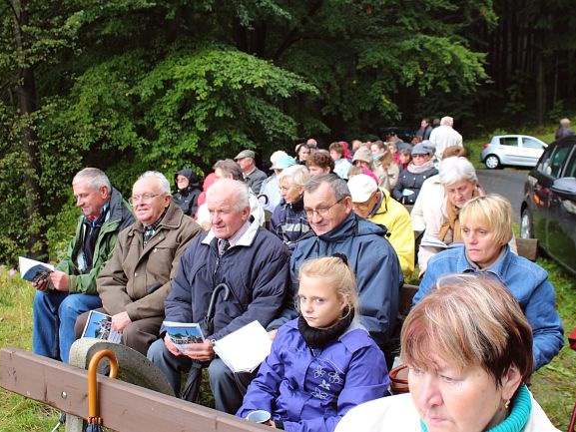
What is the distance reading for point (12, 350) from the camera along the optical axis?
114 inches

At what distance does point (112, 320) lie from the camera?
4414 millimetres

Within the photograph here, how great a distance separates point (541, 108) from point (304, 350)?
36.4 m

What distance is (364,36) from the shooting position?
65.4 ft

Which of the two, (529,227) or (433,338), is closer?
(433,338)

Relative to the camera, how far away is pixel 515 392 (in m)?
1.62

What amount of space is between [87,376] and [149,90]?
11.5m

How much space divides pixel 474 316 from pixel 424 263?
3155mm

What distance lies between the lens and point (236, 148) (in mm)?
14308

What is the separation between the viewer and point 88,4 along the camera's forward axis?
43.0 feet

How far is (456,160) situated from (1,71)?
1199 cm

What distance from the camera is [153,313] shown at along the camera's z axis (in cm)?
447

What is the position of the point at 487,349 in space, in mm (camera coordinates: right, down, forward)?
(496, 332, 1520)

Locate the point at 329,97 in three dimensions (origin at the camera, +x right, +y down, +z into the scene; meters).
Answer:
(1.33, -3.77, 19.34)

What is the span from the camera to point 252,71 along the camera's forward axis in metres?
13.6

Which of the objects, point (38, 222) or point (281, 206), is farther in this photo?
point (38, 222)

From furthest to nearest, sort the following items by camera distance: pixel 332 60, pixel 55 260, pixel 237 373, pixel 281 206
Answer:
pixel 332 60
pixel 55 260
pixel 281 206
pixel 237 373

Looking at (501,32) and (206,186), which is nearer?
(206,186)

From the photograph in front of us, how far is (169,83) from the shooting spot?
13904mm

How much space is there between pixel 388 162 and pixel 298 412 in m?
7.59

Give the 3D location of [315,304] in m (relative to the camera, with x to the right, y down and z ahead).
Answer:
(0.13, 0.42, 2.90)

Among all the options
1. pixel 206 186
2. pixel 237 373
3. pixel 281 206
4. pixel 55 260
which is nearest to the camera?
pixel 237 373

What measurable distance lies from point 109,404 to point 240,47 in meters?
16.3
